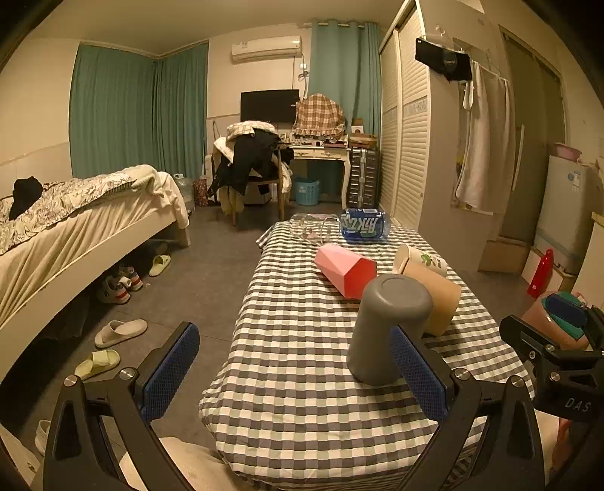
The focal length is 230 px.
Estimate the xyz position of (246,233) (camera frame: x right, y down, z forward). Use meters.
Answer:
(-0.394, -0.210, 1.906)

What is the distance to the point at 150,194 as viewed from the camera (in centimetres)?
117.1

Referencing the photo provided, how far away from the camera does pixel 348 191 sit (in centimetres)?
236.8

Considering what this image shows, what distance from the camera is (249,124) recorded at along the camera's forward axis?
1534mm

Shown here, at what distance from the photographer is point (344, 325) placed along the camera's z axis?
287 mm

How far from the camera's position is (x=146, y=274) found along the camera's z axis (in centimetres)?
130.3

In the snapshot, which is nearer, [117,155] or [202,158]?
[117,155]

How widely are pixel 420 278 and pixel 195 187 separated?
288.1 cm

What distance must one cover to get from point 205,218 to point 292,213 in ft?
3.001

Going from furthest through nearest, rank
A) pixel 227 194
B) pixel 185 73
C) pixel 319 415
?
pixel 185 73 → pixel 227 194 → pixel 319 415

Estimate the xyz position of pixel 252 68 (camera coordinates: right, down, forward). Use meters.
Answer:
(-0.520, -2.388, 2.177)

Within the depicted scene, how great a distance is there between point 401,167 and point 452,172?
0.735 metres

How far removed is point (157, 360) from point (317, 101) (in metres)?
2.853

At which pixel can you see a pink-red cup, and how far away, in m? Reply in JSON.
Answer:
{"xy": [345, 270], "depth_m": 0.310}

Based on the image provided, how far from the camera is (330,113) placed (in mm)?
2239

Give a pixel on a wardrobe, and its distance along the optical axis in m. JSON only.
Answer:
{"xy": [412, 151], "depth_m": 1.465}

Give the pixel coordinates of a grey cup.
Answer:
(385, 329)

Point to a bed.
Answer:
(75, 227)

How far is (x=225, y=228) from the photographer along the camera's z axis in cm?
201.7

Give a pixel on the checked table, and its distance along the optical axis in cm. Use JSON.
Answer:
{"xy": [302, 340], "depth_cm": 26.4}

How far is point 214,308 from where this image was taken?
1.071 metres

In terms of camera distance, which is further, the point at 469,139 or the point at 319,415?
the point at 469,139
